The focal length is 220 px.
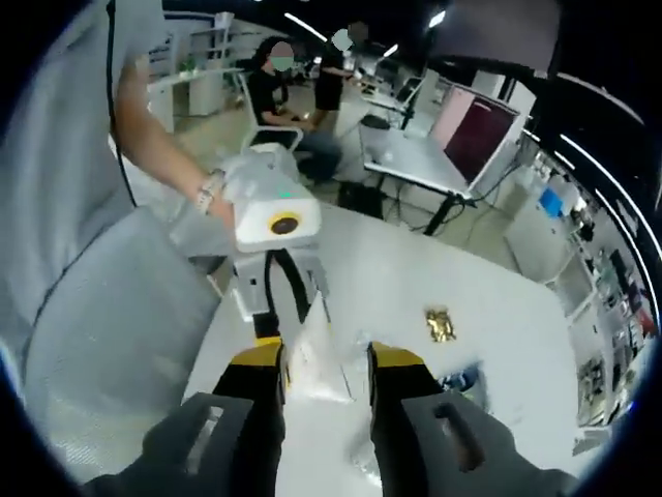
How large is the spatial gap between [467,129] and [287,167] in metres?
0.600

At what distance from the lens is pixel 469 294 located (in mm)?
403

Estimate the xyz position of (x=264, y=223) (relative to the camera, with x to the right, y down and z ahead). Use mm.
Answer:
(-49, -20, 165)

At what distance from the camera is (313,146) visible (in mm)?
1404

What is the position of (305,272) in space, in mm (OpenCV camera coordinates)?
(-21, 23, 209)

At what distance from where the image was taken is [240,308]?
0.179 m

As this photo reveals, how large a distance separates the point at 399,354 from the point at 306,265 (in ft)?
0.446

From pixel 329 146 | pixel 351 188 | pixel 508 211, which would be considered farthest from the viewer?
pixel 508 211

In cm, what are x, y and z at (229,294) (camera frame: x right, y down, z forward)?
(-14.3, 6.6, 29.1)

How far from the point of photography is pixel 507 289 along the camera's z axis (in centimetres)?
45.2

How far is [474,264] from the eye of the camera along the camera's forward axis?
0.478 metres

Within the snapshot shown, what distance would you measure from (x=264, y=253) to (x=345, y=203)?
1.463 metres

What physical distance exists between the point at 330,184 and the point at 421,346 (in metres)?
1.675

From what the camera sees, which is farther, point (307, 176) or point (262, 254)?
point (307, 176)

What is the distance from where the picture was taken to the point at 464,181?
41.2 centimetres

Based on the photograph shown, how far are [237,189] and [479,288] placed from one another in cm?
52.7

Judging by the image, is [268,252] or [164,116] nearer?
[268,252]

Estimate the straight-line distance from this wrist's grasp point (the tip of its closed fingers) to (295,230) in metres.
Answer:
0.097

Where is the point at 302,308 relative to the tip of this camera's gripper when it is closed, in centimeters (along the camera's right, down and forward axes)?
(-3.5, 0.0, 7.3)

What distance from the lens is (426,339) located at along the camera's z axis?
0.313m

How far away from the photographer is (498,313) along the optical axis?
0.386 meters

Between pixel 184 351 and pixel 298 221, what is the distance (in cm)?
23.6

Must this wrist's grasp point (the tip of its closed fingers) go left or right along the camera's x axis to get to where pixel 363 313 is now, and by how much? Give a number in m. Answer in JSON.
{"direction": "right", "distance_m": 0.044}

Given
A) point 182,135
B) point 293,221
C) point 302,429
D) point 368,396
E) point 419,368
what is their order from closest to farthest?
point 419,368, point 293,221, point 302,429, point 368,396, point 182,135

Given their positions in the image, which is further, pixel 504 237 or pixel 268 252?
pixel 504 237

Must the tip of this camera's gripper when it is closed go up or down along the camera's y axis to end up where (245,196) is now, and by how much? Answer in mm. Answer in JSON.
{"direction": "up", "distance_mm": 97}

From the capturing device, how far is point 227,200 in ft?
0.546
